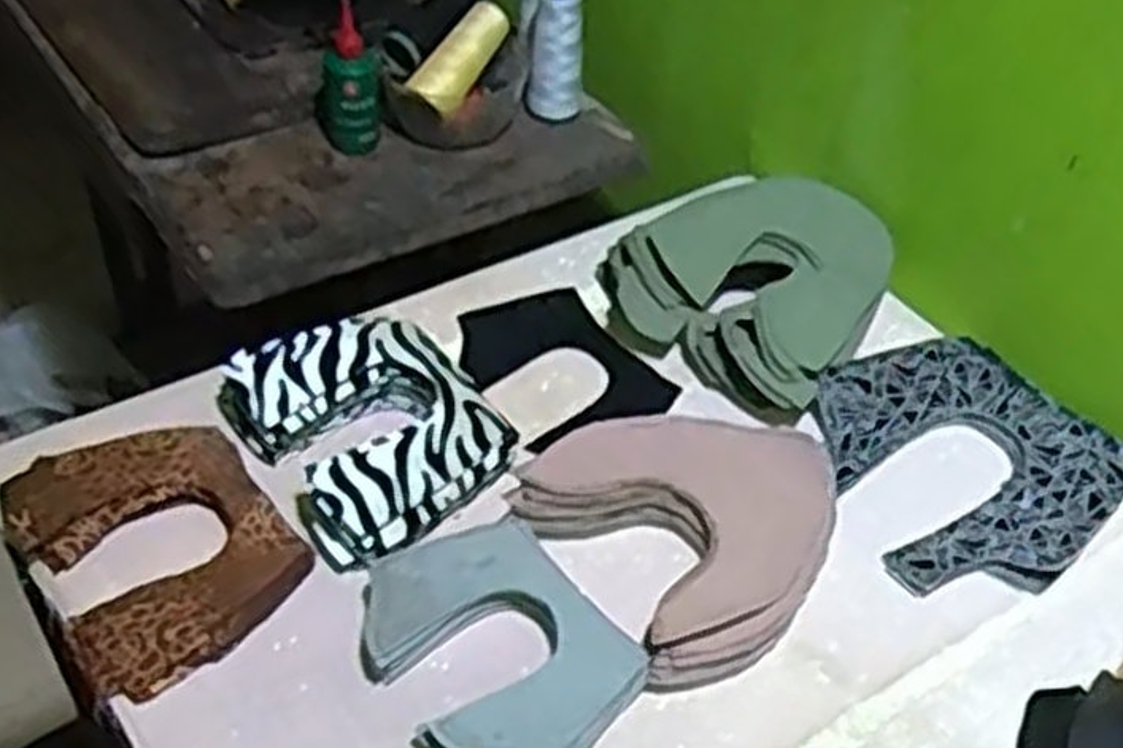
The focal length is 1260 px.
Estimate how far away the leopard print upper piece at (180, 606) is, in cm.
72.0
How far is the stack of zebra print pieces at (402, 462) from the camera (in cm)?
77.0
